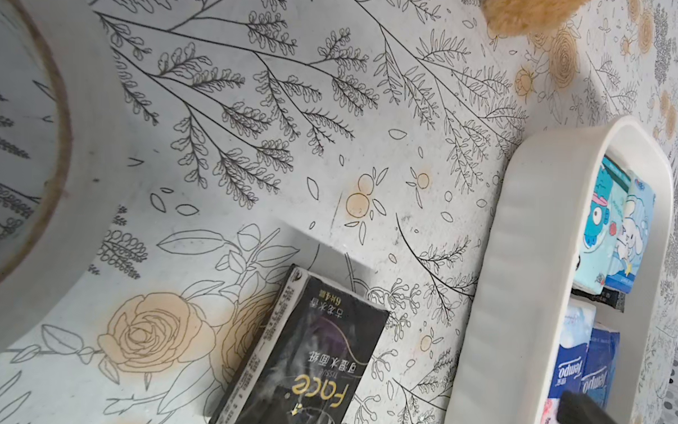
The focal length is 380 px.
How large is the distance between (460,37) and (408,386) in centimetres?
18.7

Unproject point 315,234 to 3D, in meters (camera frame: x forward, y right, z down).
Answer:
(0.172, -0.008, 0.009)

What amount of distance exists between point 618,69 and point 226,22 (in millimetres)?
348

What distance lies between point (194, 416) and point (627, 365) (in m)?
0.306

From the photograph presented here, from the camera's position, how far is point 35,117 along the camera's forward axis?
123mm

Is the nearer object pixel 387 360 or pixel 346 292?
pixel 346 292

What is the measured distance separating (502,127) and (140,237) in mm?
199

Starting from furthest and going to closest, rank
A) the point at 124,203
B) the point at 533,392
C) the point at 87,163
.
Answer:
the point at 533,392 → the point at 124,203 → the point at 87,163

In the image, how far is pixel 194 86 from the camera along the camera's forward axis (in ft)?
0.461

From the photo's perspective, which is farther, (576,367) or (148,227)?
(576,367)

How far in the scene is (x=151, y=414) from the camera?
151 millimetres

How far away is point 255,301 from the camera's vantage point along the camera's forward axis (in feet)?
0.537

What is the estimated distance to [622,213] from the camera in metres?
0.202

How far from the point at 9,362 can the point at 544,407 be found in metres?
0.219

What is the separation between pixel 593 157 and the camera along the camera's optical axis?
0.175 m

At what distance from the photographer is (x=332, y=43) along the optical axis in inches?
6.37

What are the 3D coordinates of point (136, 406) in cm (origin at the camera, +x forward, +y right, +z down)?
(14.8, -6.6, 6.1)

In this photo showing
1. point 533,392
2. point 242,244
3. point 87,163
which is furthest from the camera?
point 533,392

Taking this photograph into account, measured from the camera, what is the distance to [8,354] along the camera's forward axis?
129 mm

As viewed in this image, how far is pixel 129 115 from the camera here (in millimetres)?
133

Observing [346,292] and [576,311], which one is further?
[576,311]

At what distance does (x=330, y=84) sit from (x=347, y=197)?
47 millimetres

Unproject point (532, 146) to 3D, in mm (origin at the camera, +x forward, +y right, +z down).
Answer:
(216, 120, -38)
